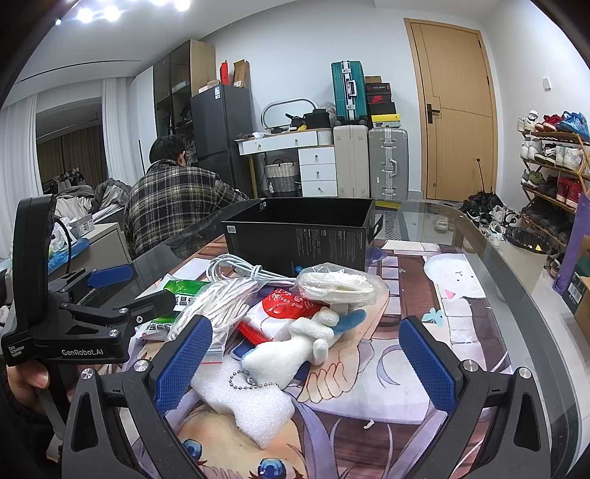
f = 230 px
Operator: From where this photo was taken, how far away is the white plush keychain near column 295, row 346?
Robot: 15.1 centimetres, roughly.
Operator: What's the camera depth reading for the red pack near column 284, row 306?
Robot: The red pack near column 284, row 306 sits about 19.8 centimetres away.
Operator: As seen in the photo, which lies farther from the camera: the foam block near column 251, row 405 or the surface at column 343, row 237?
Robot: The surface at column 343, row 237 is the more distant one.
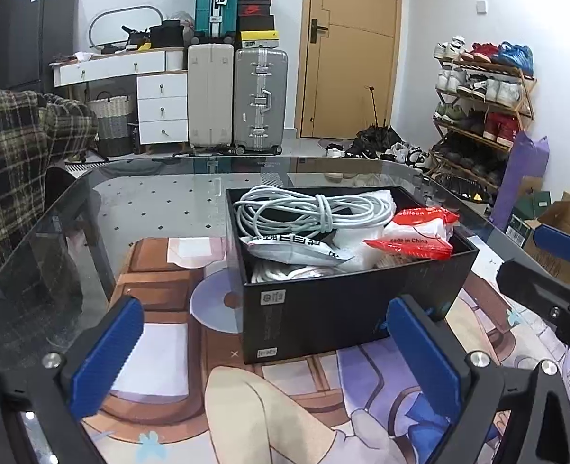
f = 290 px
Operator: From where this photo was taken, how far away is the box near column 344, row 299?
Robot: 16.7 centimetres, roughly.
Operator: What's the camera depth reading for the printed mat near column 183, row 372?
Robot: The printed mat near column 183, row 372 sits about 16.8 centimetres away.
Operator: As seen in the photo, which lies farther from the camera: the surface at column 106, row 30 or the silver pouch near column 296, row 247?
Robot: The surface at column 106, row 30 is the more distant one.
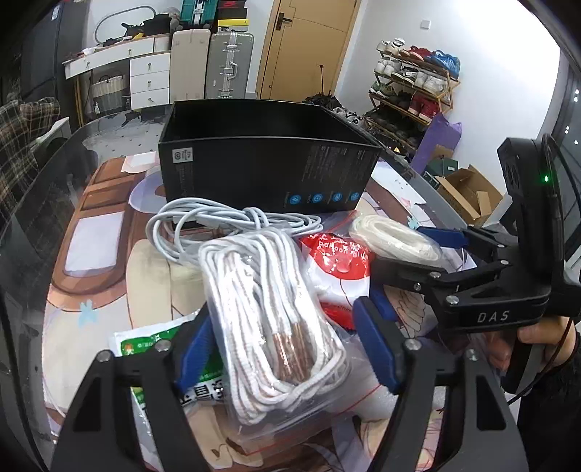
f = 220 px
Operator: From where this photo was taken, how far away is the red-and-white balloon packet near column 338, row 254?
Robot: 14.7 centimetres, roughly.
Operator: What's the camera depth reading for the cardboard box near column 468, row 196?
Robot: The cardboard box near column 468, row 196 sits about 107.0 centimetres away.
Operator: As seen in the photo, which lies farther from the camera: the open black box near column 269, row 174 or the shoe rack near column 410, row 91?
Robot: The shoe rack is the more distant one.
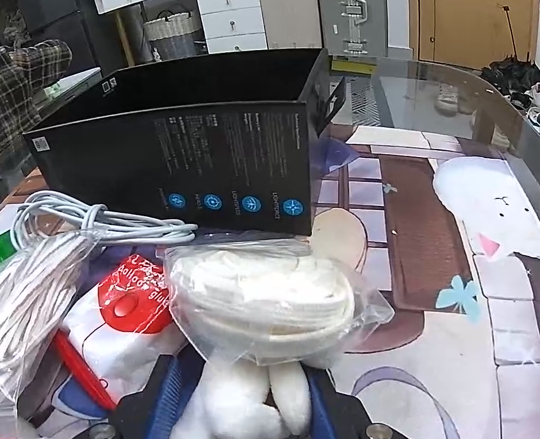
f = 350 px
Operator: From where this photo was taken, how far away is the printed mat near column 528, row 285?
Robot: 14.9 centimetres, roughly.
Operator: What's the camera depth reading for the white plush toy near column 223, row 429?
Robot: The white plush toy near column 223, row 429 sits about 8.5 centimetres away.
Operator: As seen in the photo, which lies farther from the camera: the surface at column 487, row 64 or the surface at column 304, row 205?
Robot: The surface at column 487, row 64 is the more distant one.
